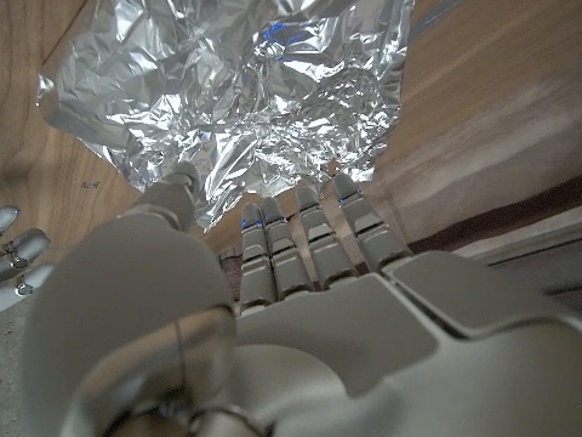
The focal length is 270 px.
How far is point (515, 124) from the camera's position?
44.2 cm

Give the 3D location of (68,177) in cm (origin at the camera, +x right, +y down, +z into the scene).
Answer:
(-26.5, -4.5, 28.5)

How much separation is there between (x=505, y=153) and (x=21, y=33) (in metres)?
0.558

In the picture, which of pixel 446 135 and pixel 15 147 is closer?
pixel 15 147

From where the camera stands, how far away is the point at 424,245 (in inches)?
20.01

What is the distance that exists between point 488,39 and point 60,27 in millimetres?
384

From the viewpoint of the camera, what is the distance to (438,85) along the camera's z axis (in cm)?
36.6

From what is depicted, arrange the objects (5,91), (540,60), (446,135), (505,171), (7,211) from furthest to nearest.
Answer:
1. (446,135)
2. (505,171)
3. (540,60)
4. (7,211)
5. (5,91)

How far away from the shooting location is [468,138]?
0.477 m

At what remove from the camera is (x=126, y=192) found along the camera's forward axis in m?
0.357

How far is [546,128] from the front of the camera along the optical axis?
42.0 cm

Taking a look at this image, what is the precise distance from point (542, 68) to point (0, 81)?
1.911 feet

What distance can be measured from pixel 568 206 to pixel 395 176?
21.9 cm

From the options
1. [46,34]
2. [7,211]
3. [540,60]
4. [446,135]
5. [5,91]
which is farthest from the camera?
[446,135]

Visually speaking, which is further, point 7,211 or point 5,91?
point 7,211

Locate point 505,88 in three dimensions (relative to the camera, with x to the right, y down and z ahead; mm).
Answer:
(286, -163, 425)

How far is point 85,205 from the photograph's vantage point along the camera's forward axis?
1.164ft

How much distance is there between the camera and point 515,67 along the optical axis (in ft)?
1.256

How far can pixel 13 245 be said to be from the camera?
0.206 m

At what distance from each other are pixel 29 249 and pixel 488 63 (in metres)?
0.515

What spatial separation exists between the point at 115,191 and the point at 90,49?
23.2 cm

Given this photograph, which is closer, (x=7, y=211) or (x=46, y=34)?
(x=46, y=34)

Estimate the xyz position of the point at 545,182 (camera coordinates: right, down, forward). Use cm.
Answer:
(32.8, -4.2, 41.5)
